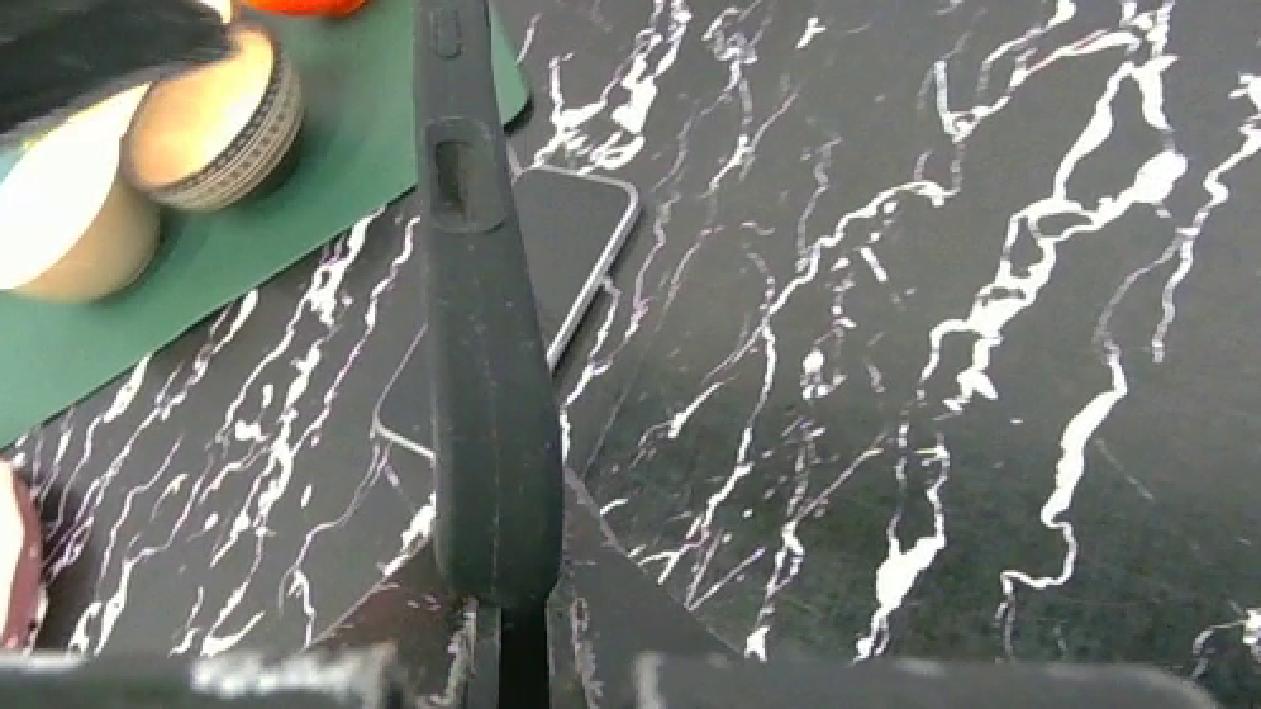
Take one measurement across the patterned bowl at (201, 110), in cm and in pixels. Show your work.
Real size ~ 10.7 cm
Edge pixels: (142, 189), (296, 74)
Apparent size = sqrt((296 - 142)**2 + (189 - 74)**2) = 192 px
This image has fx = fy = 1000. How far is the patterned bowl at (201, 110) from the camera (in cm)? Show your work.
Distance from the camera = focal length * real size / apparent size = 1000 * 10.7 / 192 = 55.7 cm
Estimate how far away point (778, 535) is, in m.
0.347
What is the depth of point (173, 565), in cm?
48.5
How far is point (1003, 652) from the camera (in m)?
0.298
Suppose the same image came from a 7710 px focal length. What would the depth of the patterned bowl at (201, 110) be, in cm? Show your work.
Distance from the camera = focal length * real size / apparent size = 7710 * 10.7 / 192 = 429.7 cm
